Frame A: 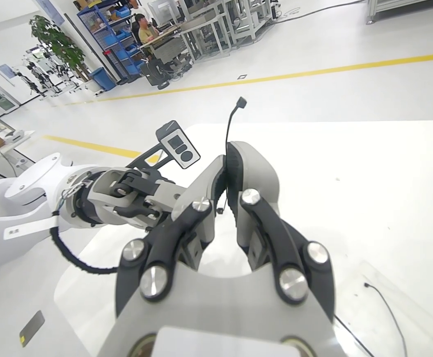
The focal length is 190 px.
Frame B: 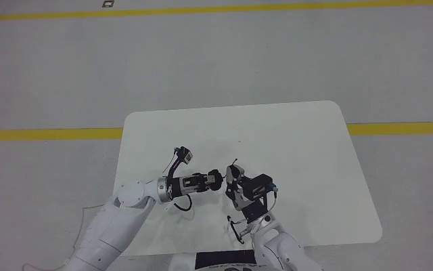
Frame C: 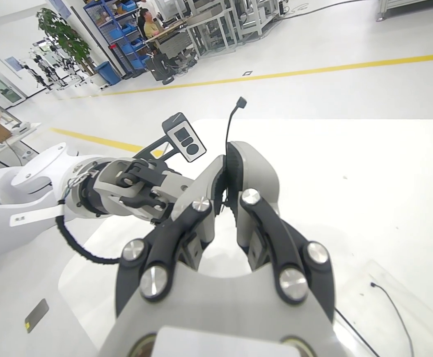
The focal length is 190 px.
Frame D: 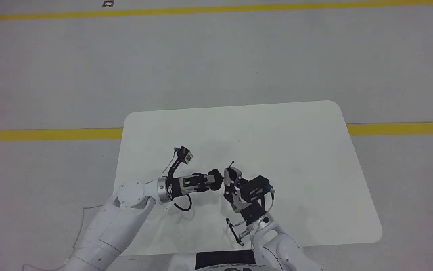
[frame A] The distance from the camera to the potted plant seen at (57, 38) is 3.92 meters.
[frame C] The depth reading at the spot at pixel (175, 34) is 3.40 meters.
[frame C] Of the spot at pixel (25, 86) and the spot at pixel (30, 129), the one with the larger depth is the spot at pixel (25, 86).
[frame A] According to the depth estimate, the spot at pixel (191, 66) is 3.64 meters from the camera.
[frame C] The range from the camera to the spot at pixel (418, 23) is 1.62 meters.
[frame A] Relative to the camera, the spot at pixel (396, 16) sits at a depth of 1.86 meters.
